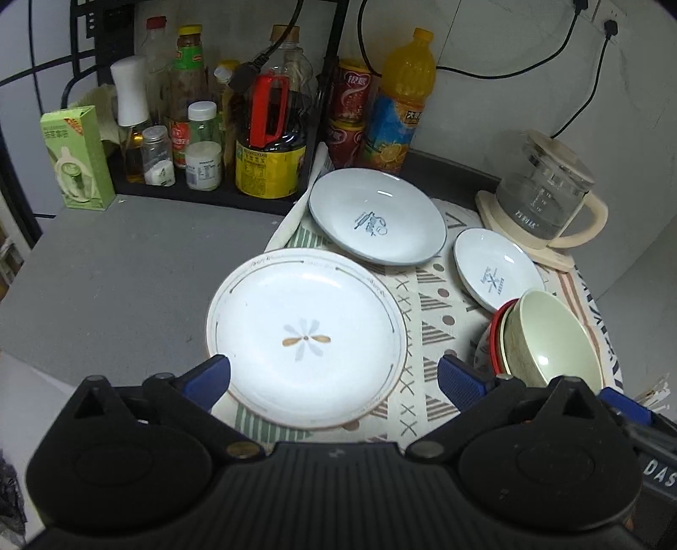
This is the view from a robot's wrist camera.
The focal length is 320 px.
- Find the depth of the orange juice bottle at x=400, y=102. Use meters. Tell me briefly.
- That's 0.40 m.
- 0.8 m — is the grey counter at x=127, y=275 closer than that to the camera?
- Yep.
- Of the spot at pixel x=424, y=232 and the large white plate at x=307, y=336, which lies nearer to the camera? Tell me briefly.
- Closer: the large white plate at x=307, y=336
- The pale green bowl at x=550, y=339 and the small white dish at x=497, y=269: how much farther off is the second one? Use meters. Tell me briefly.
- 0.14 m, approximately.
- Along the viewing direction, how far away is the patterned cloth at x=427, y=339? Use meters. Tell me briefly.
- That's 0.35 m.
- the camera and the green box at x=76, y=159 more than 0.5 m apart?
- Nope.
